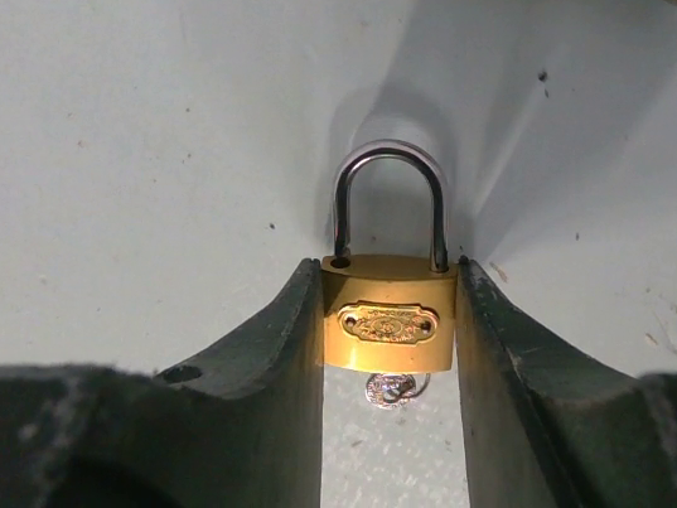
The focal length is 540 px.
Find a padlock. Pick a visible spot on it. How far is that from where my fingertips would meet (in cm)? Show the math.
Where the fingertips would meet: at (395, 270), depth ≈ 14.9 cm
Padlock: at (387, 293), depth ≈ 13.9 cm
Forward = object depth − fingertip depth = 13.9 − 14.9 = -1.0 cm
Right of the fingertips ≈ -0.2 cm
Down from the fingertips ≈ 0.5 cm
Distance = √(forward² + right² + down²) = √((-1.0)² + (-0.2)² + 0.5²) = 1.1 cm
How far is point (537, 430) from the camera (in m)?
0.061
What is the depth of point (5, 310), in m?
0.185
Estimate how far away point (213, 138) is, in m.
0.147
